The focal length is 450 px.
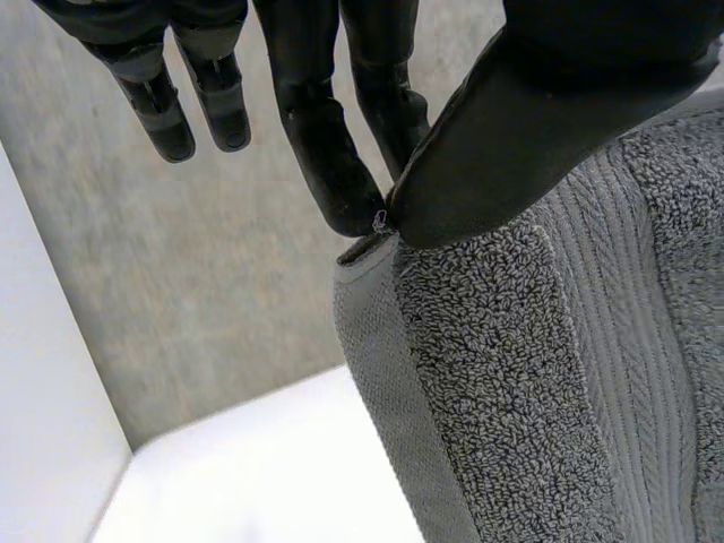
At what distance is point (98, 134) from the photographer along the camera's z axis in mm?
611

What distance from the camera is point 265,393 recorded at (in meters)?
0.704

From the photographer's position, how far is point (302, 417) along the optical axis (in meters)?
0.571

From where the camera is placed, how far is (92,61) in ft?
1.963

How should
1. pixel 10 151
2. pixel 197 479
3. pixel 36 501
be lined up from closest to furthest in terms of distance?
pixel 36 501 → pixel 197 479 → pixel 10 151

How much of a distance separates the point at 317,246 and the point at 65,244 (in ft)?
1.164

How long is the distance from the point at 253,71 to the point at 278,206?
200 millimetres

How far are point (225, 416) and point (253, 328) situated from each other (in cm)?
13.6

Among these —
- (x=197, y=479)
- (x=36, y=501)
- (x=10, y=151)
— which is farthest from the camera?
(x=10, y=151)

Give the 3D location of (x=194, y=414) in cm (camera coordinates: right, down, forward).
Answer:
(-26.0, 21.4, 68.0)

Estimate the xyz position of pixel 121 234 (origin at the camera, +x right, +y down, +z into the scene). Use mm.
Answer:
(-345, -58, 631)

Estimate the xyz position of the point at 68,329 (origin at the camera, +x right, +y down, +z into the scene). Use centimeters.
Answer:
(-39.0, 7.2, 58.3)

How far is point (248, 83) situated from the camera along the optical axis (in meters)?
0.652

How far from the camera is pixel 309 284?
2.317 ft

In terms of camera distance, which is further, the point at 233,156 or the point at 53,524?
the point at 233,156

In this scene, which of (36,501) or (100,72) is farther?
(100,72)

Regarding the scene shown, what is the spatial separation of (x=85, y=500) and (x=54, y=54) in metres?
0.562

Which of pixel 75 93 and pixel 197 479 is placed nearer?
pixel 197 479

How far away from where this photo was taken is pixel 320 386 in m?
0.667

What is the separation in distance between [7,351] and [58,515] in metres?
0.169

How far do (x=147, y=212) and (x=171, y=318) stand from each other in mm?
159

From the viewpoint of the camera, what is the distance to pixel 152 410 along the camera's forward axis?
66.4 cm

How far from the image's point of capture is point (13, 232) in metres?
0.526
